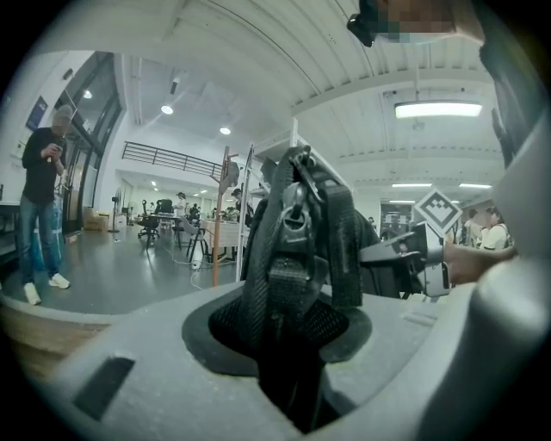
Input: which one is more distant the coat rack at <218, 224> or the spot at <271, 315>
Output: I'd go with the coat rack at <218, 224>.
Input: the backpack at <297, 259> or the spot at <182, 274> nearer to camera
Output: The backpack at <297, 259>, it seems.
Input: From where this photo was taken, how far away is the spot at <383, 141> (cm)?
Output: Maybe 199.5 cm.
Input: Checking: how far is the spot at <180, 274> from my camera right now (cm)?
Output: The spot at <180, 274> sits about 154.4 cm away.
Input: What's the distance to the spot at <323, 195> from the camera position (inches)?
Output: The camera is 2.9 in from the spot at <323, 195>.
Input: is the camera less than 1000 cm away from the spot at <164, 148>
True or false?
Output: true
